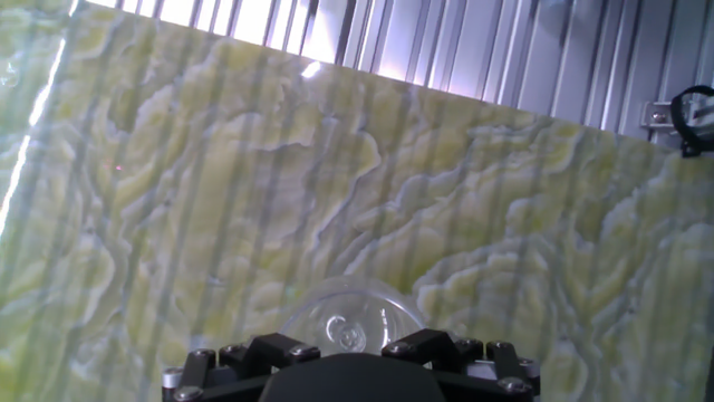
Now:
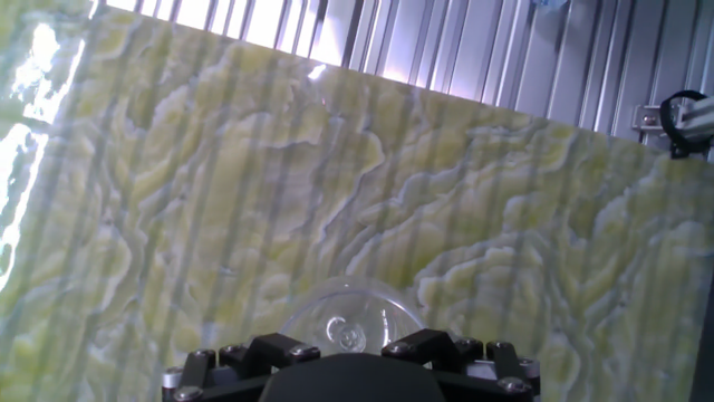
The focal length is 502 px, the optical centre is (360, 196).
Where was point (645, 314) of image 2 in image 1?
[655, 321]
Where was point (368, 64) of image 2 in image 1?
[363, 61]
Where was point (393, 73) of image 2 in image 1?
[389, 70]
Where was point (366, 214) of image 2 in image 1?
[362, 220]
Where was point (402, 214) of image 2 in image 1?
[400, 219]
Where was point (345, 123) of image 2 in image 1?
[339, 123]
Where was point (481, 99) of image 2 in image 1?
[482, 97]
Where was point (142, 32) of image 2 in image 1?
[124, 30]
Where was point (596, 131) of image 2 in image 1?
[603, 129]
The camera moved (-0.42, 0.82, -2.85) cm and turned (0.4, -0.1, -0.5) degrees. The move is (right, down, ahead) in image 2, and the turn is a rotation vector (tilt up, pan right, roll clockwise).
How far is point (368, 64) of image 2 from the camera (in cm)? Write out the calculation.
Same point in image 1: (363, 61)
Lens distortion: small
Corrected for the turn = (363, 61) rotated by (-0.4, 0.1, 0.5) degrees = (365, 65)
Disparity in x = 365 - 368 = -3 px, too small to triangulate
Depth: about 58.0 cm
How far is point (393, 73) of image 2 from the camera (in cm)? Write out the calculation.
Same point in image 1: (389, 70)
Lens distortion: small
Corrected for the turn = (389, 70) rotated by (-0.4, 0.1, 0.5) degrees = (391, 74)
Disparity in x = 391 - 393 = -2 px, too small to triangulate
Depth: about 58.1 cm
